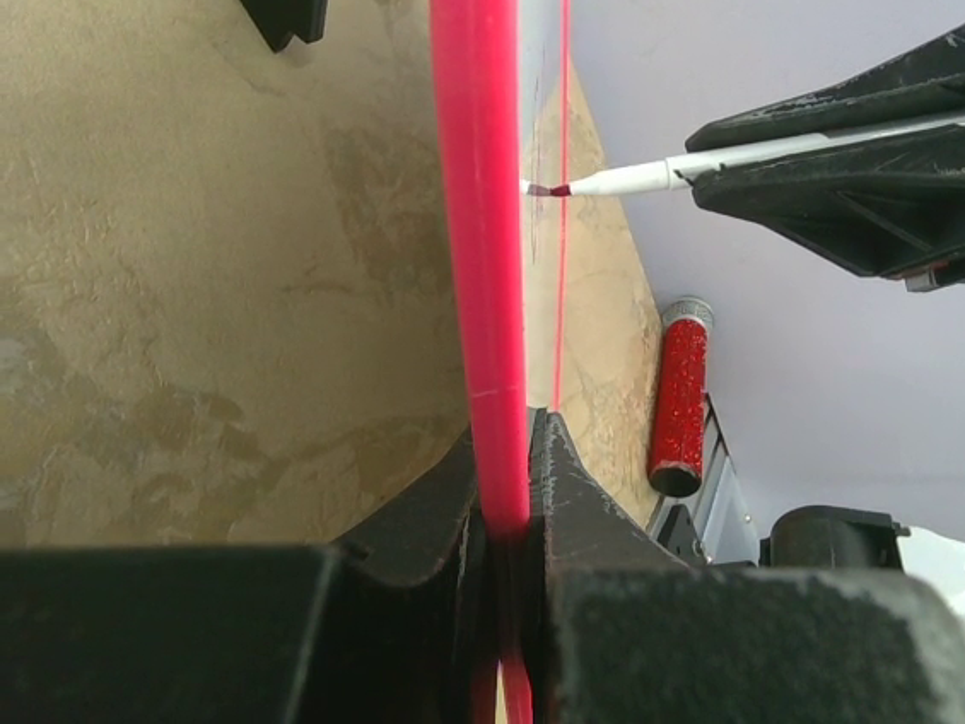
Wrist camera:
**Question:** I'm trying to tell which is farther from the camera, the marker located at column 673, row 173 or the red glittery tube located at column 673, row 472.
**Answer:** the red glittery tube

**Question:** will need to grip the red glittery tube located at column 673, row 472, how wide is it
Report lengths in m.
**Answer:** roughly 0.038m

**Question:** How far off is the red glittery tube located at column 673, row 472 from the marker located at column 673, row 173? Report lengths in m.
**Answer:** roughly 0.357m

